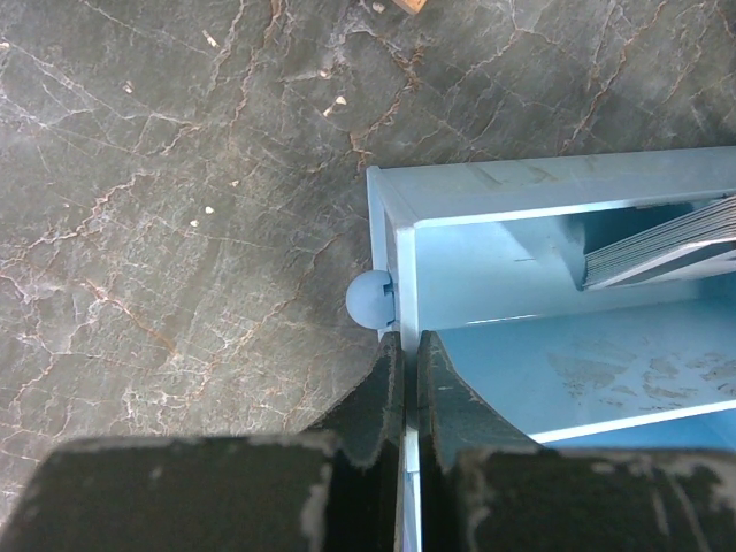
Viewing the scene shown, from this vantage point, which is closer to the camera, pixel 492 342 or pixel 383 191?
pixel 383 191

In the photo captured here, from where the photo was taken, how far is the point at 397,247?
11.4 centimetres

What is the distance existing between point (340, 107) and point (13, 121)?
0.334 ft

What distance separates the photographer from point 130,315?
19.9cm

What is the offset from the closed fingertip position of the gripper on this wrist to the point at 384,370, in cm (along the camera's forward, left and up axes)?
(-4.1, 1.0, -0.1)

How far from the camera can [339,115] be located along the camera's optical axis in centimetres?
17.4

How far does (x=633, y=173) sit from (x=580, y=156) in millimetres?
35

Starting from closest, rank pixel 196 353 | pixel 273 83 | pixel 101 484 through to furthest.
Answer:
pixel 101 484
pixel 273 83
pixel 196 353

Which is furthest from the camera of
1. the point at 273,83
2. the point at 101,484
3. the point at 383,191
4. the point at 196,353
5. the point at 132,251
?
the point at 196,353

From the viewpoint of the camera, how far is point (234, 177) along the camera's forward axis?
7.07 inches

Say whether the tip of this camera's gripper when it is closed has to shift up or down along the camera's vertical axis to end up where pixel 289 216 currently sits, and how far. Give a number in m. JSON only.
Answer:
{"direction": "up", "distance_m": 0.041}

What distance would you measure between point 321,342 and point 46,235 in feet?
0.34

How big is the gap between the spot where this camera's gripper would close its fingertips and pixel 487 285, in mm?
61

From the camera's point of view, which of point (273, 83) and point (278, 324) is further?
point (278, 324)

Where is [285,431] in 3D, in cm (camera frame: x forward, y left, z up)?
(23.7, 3.8, -7.3)

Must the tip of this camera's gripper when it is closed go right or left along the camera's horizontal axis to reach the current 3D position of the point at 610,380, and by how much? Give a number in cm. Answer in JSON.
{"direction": "right", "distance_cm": 7.0}

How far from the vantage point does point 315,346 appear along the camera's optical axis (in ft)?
0.70

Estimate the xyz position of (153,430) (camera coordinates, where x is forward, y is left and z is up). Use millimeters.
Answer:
(223, 91, -66)

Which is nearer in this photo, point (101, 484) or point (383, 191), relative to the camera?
point (101, 484)

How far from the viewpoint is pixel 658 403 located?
0.499ft

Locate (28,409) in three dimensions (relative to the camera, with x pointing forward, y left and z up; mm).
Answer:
(212, 135, -53)

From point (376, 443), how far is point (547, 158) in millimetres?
151

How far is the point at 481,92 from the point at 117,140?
0.12 m

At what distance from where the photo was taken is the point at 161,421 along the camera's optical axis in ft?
0.73

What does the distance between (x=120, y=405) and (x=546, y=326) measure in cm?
17.8

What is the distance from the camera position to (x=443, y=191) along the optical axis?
5.60 inches

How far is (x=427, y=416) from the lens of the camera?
8.4 cm
